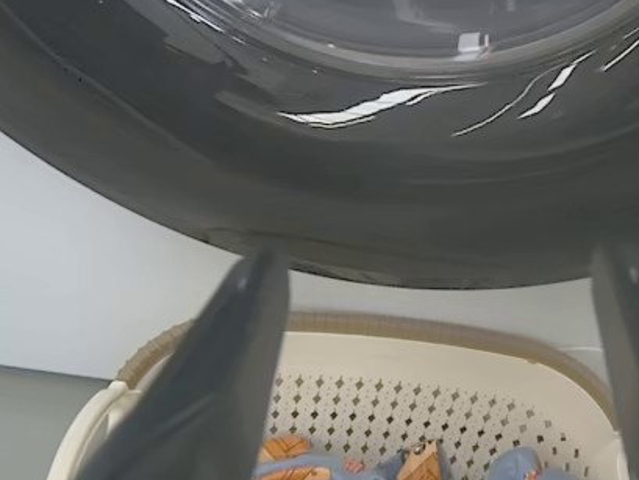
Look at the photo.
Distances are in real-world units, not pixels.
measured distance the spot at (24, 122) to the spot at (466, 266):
207 mm
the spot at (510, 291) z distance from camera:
445 mm
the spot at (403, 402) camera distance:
497 mm
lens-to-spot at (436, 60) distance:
338 mm
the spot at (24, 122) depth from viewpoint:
354 mm
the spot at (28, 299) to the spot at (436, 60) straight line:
292 mm
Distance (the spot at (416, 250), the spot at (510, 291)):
103 mm
